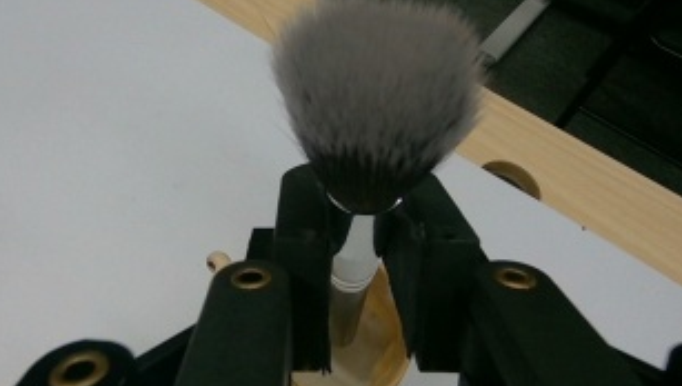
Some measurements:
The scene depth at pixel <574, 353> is 2.3 inches.
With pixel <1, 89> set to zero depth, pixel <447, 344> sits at -9.7 inches.
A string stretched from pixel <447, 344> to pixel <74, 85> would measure 13.7 inches.
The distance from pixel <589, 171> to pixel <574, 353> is 14.6 inches.
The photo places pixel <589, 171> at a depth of 15.2 inches.
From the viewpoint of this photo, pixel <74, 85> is 13.3 inches away.
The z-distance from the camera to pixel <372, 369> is 9.7 inches.
